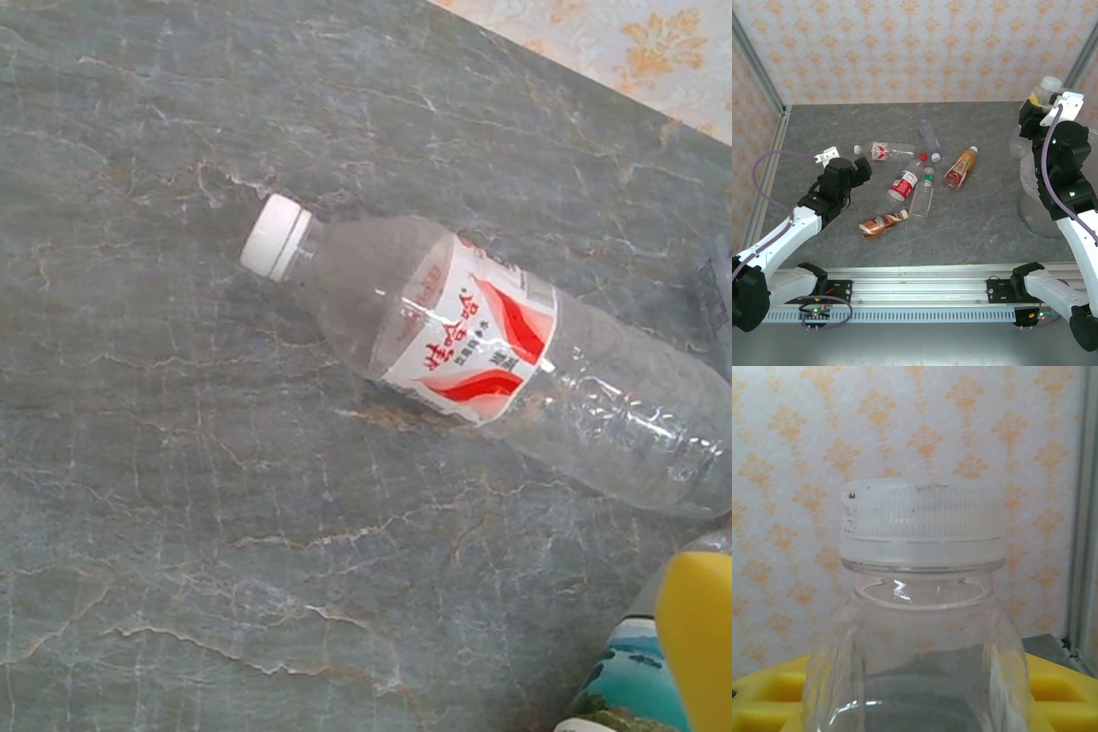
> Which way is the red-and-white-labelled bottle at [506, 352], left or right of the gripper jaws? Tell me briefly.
The answer is right.
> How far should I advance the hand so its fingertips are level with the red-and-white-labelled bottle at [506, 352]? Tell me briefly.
16.2cm in the pointing direction.
